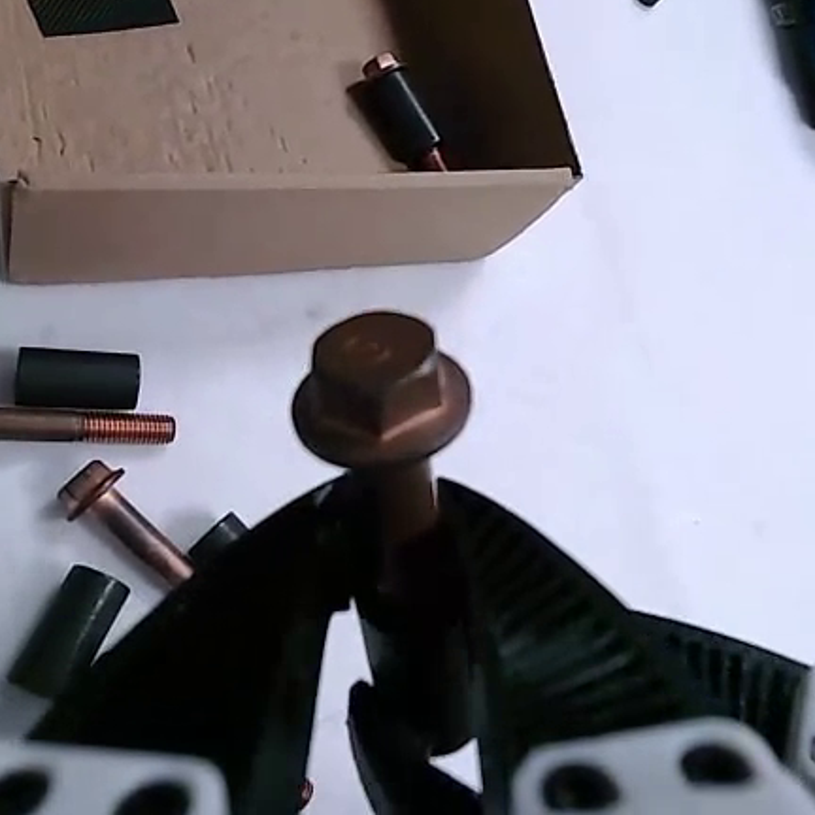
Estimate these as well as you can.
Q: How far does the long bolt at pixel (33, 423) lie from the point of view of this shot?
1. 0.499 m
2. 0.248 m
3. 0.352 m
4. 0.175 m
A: 2
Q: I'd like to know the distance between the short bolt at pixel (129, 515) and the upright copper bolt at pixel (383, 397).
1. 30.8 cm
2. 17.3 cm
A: 2
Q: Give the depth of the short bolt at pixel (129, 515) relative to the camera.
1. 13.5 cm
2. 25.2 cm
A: 2
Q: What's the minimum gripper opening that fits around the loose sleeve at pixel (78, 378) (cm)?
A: 1.7 cm
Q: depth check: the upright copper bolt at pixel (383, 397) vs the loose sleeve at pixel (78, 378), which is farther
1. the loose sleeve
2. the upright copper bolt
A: 1
